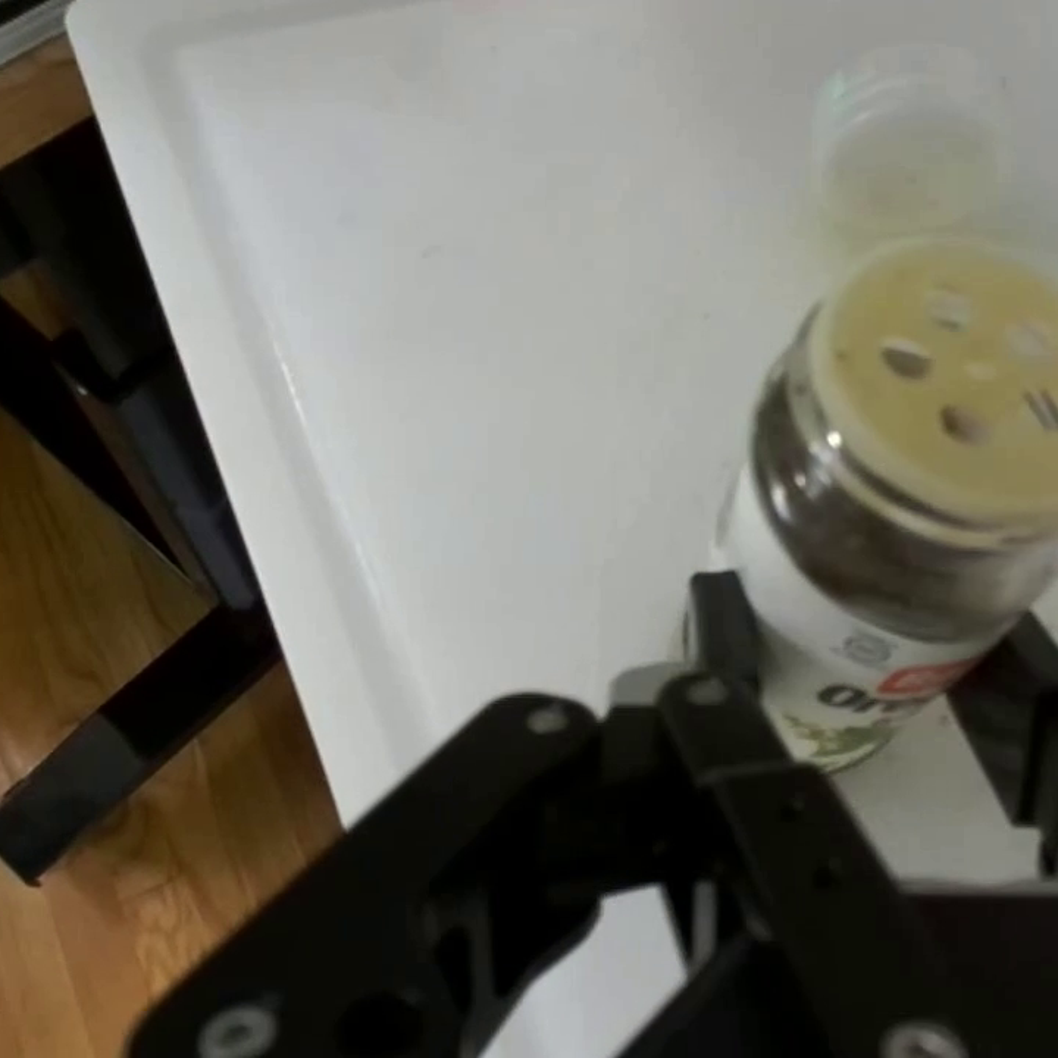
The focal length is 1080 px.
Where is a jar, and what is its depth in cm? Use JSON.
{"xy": [951, 416], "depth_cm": 11.8}
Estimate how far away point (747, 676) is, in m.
0.138
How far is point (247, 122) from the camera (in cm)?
24.7
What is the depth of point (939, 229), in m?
0.271
